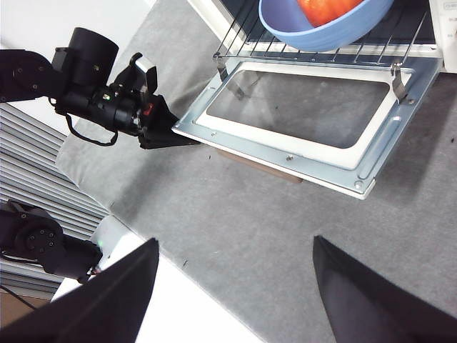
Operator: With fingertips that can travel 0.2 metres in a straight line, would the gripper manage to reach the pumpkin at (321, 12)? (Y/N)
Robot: N
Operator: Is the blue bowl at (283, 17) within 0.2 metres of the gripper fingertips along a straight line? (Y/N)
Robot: N
